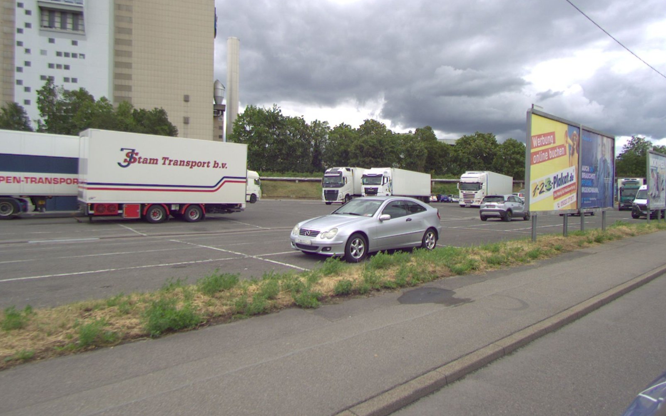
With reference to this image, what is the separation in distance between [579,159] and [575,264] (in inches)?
236

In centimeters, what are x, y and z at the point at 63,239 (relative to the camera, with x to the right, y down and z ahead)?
(-895, 102, 1350)

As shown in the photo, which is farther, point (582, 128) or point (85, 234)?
point (85, 234)

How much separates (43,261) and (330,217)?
6094mm

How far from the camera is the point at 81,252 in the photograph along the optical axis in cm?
994

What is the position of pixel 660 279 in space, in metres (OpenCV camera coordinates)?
(6.02, 1.26, 7.88)

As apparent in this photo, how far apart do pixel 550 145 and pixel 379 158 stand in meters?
67.0

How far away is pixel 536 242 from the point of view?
36.1 ft

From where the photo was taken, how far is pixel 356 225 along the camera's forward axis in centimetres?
889

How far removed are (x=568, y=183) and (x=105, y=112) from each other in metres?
74.0

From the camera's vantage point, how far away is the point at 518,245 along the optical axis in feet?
33.2

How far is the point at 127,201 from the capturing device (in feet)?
59.8

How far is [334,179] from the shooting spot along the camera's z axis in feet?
146

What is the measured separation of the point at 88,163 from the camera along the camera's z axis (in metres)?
17.0

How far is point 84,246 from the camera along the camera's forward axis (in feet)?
37.7

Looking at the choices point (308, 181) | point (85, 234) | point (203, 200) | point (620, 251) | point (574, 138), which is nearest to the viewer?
point (620, 251)

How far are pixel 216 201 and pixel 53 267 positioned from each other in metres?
13.4

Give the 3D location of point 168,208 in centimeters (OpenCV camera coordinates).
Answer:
(-867, 3, 2154)

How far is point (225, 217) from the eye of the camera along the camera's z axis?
22.9 meters

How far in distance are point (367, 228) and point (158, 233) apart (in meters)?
10.2

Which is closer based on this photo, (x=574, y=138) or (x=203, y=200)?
(x=574, y=138)

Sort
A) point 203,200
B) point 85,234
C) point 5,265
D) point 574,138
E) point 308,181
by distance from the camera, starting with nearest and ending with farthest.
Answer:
point 5,265
point 574,138
point 85,234
point 203,200
point 308,181

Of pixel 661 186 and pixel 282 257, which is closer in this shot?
pixel 282 257
